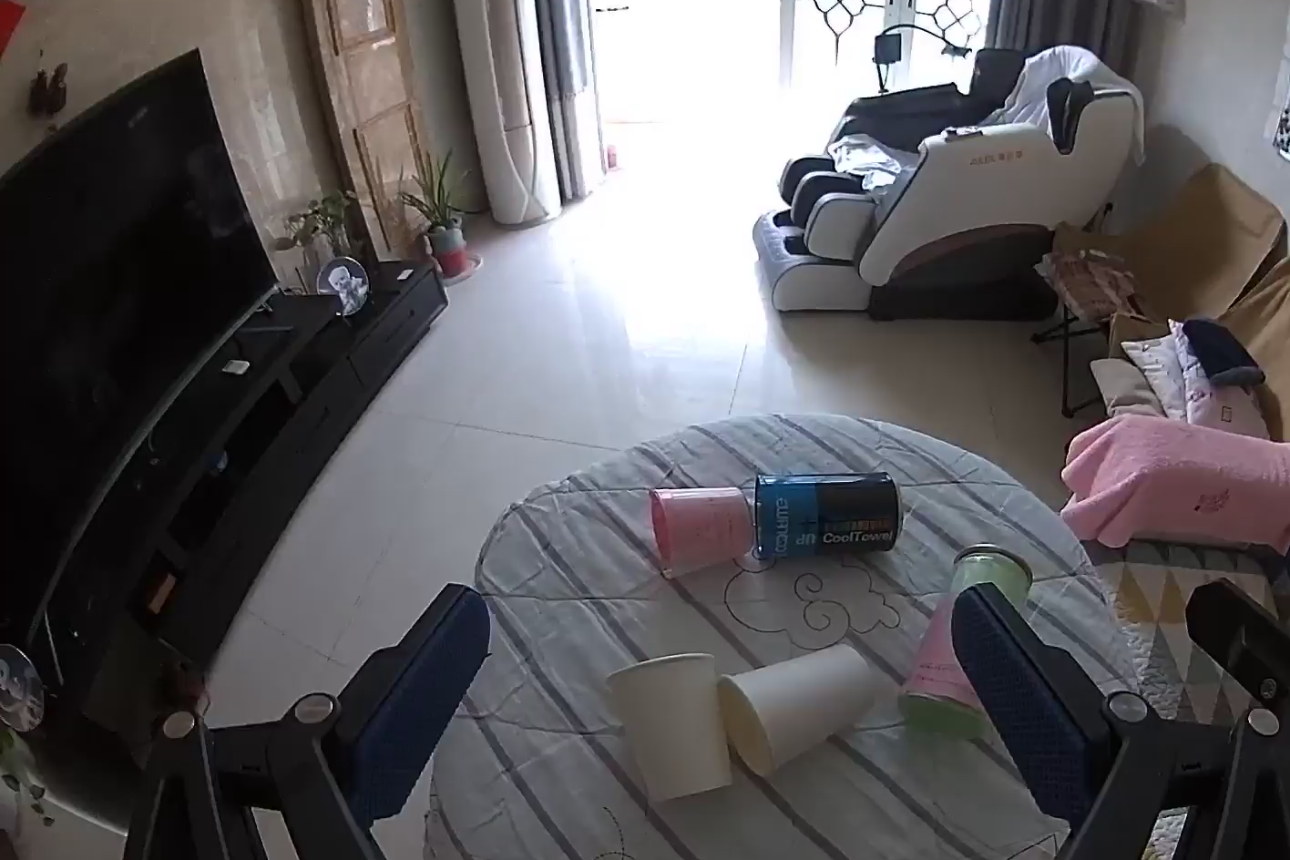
Find the true width of the dark can seen at <843, 511>. Answer in millimetres. Format: JSON

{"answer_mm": 60}

Estimate depth: the white paper cup seen at <665, 701>. Answer in millimetres. Format: JSON

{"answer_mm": 308}

Looking at the picture, what's the actual width of the pink cup seen at <701, 527>, in millimetres? Format: JSON

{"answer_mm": 74}

Which has the larger depth value, the pink towel seen at <1141, 474> or the pink cup seen at <701, 527>? Format: JSON

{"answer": "pink towel"}

